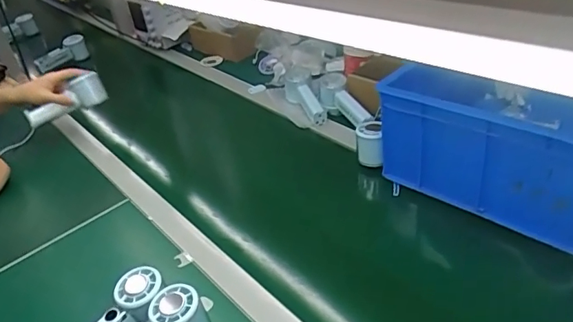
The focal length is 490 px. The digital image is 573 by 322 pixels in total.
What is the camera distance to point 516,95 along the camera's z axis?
0.86 metres

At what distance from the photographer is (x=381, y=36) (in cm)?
23.5

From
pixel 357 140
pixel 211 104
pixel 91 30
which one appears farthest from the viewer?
pixel 91 30

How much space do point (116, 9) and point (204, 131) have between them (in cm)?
44.3

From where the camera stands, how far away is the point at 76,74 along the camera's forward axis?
0.94m

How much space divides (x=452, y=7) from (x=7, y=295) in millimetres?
752

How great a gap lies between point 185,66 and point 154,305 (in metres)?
0.82

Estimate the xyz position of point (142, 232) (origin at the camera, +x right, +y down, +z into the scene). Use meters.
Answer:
(-0.223, 0.110, 0.749)

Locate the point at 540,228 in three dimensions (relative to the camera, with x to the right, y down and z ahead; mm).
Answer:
(322, 85, 613)

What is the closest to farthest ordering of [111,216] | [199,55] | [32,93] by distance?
1. [111,216]
2. [32,93]
3. [199,55]

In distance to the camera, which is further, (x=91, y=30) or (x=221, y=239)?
(x=91, y=30)

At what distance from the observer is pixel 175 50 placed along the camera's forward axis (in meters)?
1.30

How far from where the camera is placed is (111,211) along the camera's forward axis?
0.77m

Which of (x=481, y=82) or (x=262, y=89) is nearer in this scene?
(x=481, y=82)

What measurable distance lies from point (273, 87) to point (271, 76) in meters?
0.09

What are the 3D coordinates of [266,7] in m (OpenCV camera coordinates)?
(-0.012, -0.092, 0.291)

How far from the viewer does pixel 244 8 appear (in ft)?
1.04

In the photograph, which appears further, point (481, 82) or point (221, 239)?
point (221, 239)

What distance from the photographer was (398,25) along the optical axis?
0.22m

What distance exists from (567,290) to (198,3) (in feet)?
2.44

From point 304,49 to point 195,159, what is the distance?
0.76 meters

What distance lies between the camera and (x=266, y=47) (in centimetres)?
113.8

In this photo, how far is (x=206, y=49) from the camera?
129.0 cm
